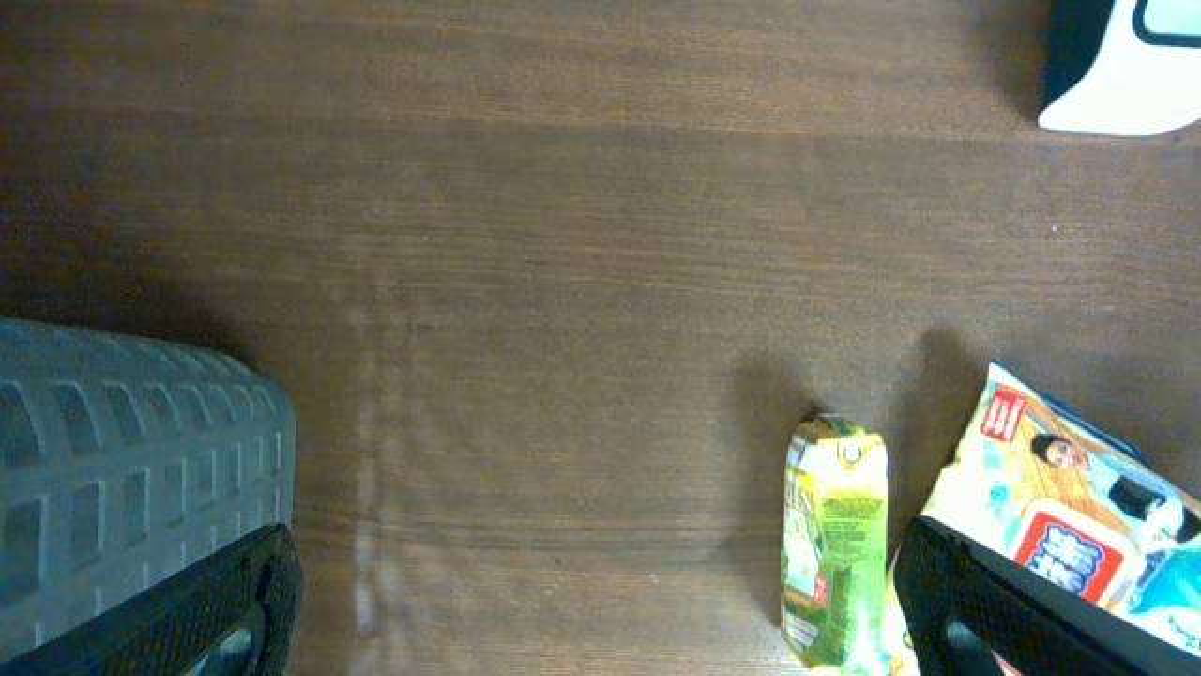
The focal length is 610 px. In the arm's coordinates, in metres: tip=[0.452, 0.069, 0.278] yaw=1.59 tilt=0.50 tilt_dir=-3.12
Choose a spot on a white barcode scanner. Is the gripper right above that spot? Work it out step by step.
White barcode scanner: at (1123, 66)
Going straight down, the gripper lands at: (602, 414)
Error right in the picture ≈ 0.289 m
Error up in the picture ≈ 0.198 m
Picture right, in the arm's axes = (cos(yaw), sin(yaw)) = (cos(1.59), sin(1.59)) = (-0.019, 1.000)
Picture up, in the arm's axes = (-sin(yaw), cos(yaw)) = (-1.000, -0.019)
Move = error right · picture right + error up · picture up = 0.289 · (-0.019, 1.000) + 0.198 · (-1.000, -0.019) = (-0.203, 0.285) m
Goal = tip + move = (0.452, 0.069) + (-0.203, 0.285) = (0.249, 0.354) m
Distance to move = √((-0.203)² + 0.285²) = 0.350 m
Lined up (within 0.02 m)? 0.350 ≥ 0.02, so no
